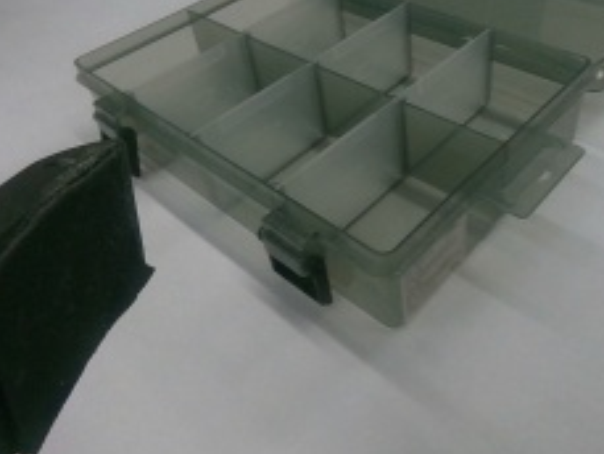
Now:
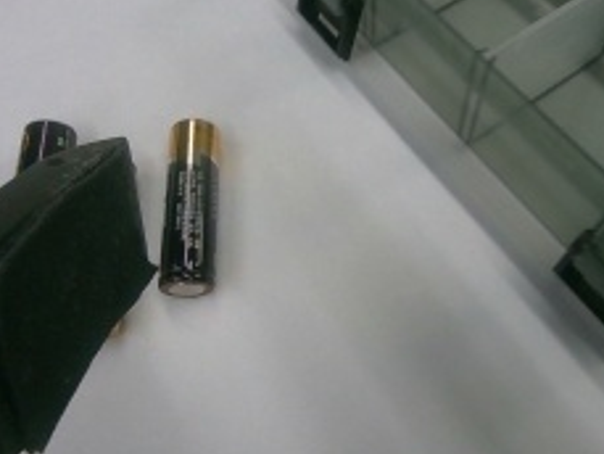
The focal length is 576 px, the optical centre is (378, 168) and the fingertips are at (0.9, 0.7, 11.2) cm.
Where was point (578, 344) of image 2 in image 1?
[298, 317]
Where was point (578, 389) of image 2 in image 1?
[295, 344]
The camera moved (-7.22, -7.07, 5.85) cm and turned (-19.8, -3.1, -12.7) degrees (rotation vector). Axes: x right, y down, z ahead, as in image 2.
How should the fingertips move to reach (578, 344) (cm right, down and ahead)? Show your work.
Same point in image 1: (298, 317)
Lens distortion: small
Corrected for the turn = (298, 317) rotated by (19.8, 3.1, 12.7) degrees = (323, 99)
Disparity in x = 323 - 578 = -255 px
Pixels from centre = 323 - 378 = -55 px
Depth = (focal length × move right - pixels from centre × move ahead) / disparity = (576 × (-7.22) - (-55) × 5.85) / (-255) = (-4158.72 - (-321.75)) / (-255) = -3836.97 / (-255) = 15.0 cm
Right of the camera = (x - centre x) × depth / focal length = (578 - 378) × 15.0 / 576 = 5.2 cm
Down from the camera = (y - centre y) × depth / focal length = (344 - 168) × 15.0 / 576 = 4.6 cm
Offset = (right, down, depth) - fingertips = (5.2, 4.6, 15.0) - (0.9, 0.7, 11.2) = (4.3, 3.9, 3.8) cm
Is that point where the fingertips would close? no
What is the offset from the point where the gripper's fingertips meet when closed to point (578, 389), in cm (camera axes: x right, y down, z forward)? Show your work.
Same point in image 1: (295, 344)
Lens distortion: small
Corrected for the turn = (295, 344) rotated by (19.8, 3.1, 12.7) degrees = (316, 123)
Disparity in y = 123 - 389 = -266 px
Pixels from centre = 123 - 168 = -45 px
Depth = (focal length × move down - pixels from centre × move ahead) / disparity = (576 × (-7.07) - (-45) × 5.85) / (-266) = (-4072.32 - (-263.25)) / (-266) = -3809.07 / (-266) = 14.3 cm
Right of the camera = (x - centre x) × depth / focal length = (578 - 378) × 14.3 / 576 = 5.0 cm
Down from the camera = (y - centre y) × depth / focal length = (389 - 168) × 14.3 / 576 = 5.5 cm
Offset = (right, down, depth) - fingertips = (5.0, 5.5, 14.3) - (0.9, 0.7, 11.2) = (4.1, 4.8, 3.1) cm
Is that point where the fingertips would close? no
